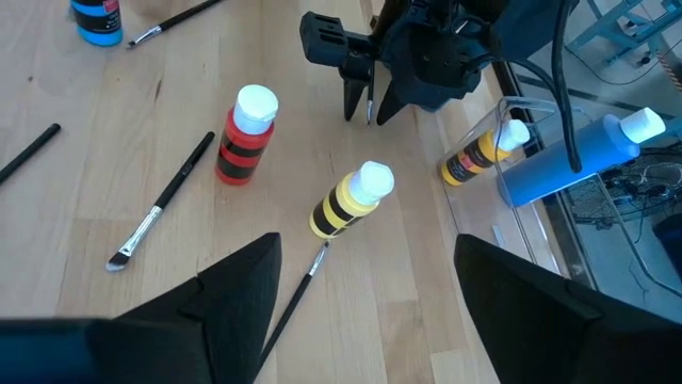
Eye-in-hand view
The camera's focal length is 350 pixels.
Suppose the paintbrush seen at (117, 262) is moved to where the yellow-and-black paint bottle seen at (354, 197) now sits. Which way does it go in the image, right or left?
right
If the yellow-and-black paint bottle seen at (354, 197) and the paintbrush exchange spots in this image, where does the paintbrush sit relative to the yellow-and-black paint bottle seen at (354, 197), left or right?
right
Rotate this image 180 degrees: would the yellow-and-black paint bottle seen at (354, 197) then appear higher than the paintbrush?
no
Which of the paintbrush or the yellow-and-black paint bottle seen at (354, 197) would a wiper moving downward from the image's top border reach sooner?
the yellow-and-black paint bottle
